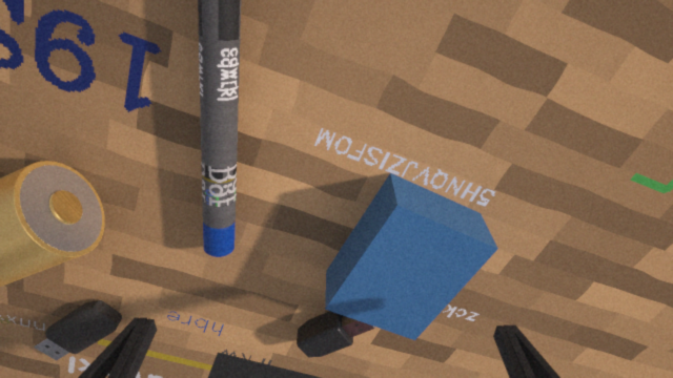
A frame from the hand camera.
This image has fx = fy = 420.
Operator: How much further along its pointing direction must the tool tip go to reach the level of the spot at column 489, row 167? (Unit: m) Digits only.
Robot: 0.040
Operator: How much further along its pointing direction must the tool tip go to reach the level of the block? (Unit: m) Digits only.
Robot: 0.020
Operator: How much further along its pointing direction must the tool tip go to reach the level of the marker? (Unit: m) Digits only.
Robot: 0.029
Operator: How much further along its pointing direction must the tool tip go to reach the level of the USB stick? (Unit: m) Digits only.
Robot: 0.034
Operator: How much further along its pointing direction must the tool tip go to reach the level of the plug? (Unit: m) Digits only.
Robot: 0.029
